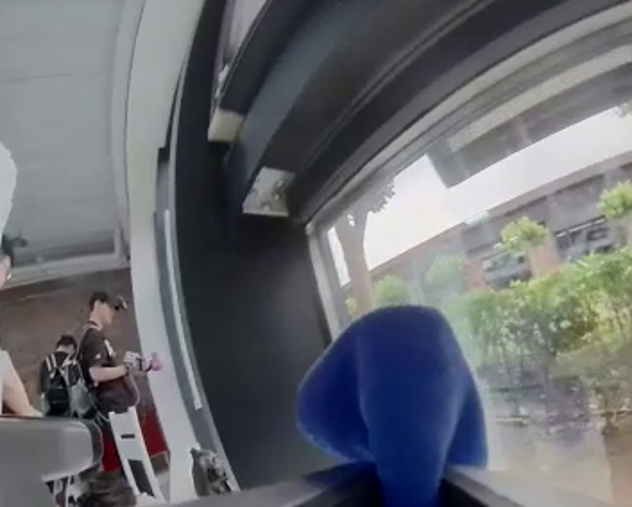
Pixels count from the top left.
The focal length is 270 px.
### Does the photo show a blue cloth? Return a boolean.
true

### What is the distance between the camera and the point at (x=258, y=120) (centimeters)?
around 19.6 cm

